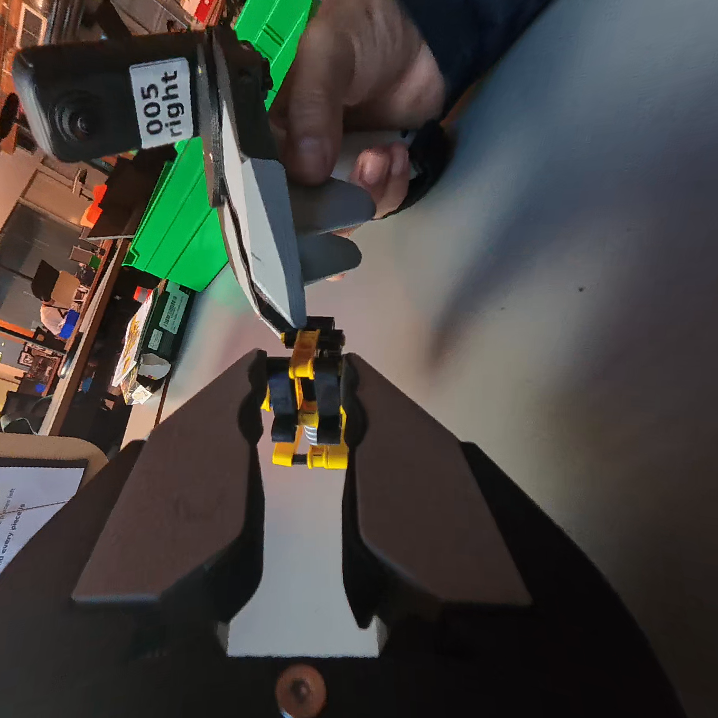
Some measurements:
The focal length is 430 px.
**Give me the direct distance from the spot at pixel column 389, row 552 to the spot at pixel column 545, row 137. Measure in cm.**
Close to 19.8 cm.

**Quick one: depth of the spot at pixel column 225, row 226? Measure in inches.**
It's 8.9 in away.

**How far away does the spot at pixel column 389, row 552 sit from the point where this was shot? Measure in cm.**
6.9 cm or so.

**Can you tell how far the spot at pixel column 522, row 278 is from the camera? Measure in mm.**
180 mm or so.

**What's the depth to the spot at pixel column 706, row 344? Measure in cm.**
Its depth is about 12.6 cm.

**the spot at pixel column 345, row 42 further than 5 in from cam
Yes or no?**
Yes

